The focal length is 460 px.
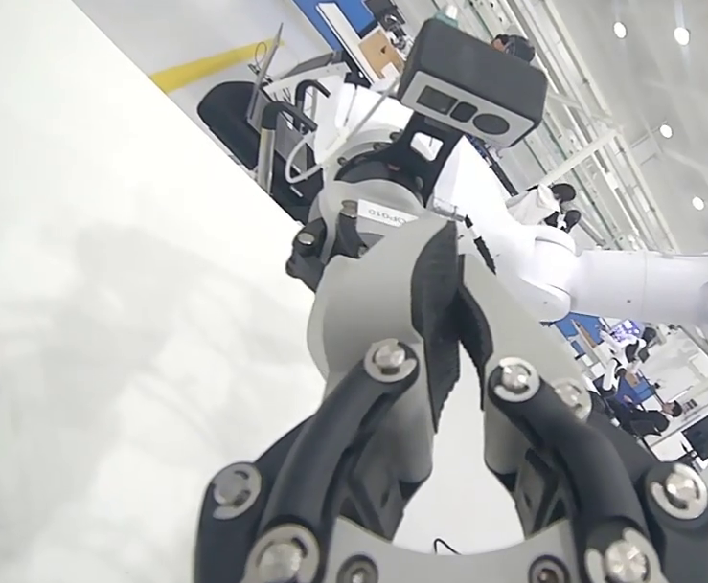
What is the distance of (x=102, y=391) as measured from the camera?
14.02 inches

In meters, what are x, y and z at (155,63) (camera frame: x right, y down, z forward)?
(-0.896, -1.033, 2.187)

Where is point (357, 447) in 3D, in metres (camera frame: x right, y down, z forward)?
(0.001, 0.027, 0.082)

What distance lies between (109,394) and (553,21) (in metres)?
6.400

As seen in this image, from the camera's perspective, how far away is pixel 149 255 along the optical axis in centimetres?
47.2

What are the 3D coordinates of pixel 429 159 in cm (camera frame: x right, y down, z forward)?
(4.8, -8.5, 28.6)

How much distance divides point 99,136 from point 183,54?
231.5cm

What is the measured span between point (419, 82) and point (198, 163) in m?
0.508

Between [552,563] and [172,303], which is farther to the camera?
[172,303]

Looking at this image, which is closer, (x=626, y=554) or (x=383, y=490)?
(x=626, y=554)

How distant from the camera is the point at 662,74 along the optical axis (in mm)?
4705

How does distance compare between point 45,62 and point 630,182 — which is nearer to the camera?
point 45,62

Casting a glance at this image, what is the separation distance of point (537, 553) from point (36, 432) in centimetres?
32.6

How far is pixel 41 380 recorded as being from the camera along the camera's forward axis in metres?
0.329

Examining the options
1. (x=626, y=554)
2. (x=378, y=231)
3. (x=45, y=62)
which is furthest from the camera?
(x=45, y=62)

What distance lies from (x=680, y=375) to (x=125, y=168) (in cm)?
617.9

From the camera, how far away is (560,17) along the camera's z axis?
4.953 meters

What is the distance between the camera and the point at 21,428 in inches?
11.91

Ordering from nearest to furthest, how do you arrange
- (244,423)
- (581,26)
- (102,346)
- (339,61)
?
(102,346)
(244,423)
(339,61)
(581,26)

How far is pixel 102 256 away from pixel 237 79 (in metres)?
2.790

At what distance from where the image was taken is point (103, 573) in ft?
0.944

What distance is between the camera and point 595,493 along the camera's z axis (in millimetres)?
64

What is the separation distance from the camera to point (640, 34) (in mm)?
4619
